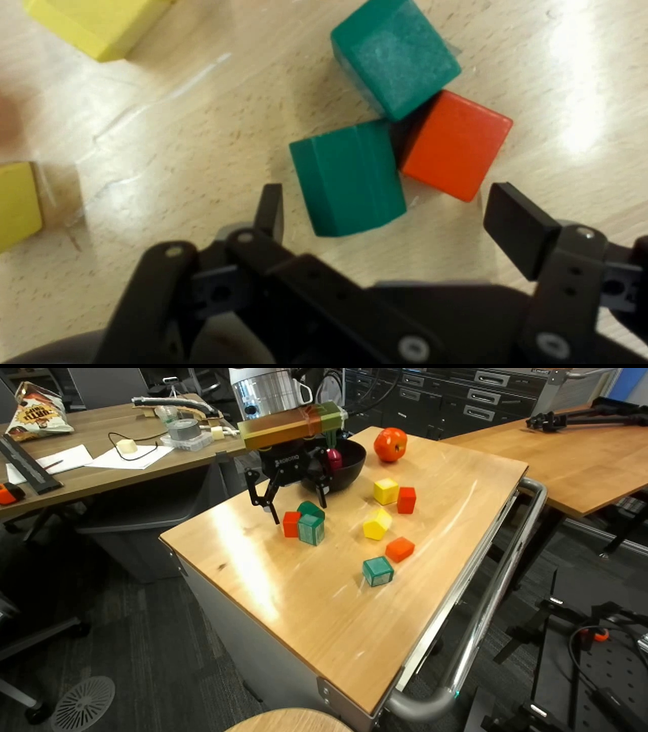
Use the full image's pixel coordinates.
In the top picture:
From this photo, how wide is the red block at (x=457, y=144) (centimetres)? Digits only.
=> 3.2
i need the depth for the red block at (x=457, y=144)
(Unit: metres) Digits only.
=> 0.147
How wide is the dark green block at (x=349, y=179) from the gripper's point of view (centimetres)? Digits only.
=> 4.1
